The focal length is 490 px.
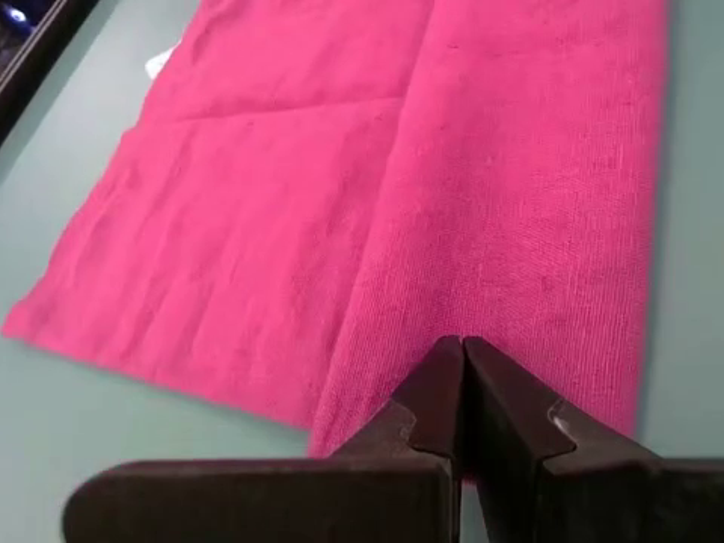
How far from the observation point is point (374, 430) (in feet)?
0.214

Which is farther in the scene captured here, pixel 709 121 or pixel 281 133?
pixel 281 133

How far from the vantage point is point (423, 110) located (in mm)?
153

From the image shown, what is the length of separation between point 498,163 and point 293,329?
76mm

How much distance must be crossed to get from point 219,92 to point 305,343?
0.140 m

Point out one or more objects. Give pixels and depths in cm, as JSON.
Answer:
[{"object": "folded strip", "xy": [426, 302], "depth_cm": 12.3}]

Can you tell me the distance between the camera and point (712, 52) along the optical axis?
0.428 ft

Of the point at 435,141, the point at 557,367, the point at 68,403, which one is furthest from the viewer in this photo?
the point at 68,403

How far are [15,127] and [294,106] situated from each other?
0.883 ft

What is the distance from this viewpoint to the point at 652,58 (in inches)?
5.07

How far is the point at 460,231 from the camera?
129 mm

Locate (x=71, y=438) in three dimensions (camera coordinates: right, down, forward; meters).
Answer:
(-0.105, 0.061, 0.187)

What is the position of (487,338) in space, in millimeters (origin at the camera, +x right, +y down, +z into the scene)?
(31, 16, 115)

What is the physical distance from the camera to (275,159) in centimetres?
18.6

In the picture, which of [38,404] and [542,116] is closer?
[542,116]

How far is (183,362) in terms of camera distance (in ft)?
0.542

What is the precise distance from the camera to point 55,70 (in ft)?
1.253

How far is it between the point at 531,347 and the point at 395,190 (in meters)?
0.059
